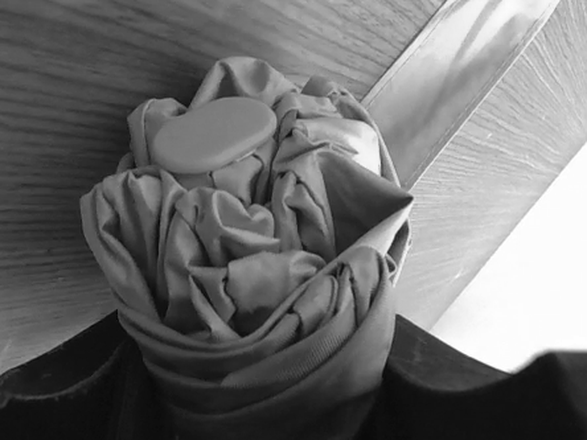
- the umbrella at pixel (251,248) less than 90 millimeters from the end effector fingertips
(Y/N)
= Y
